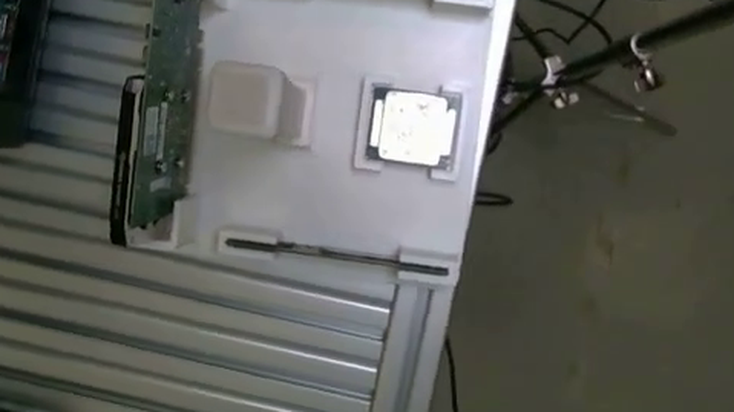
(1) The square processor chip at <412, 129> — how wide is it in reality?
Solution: 2.1 inches
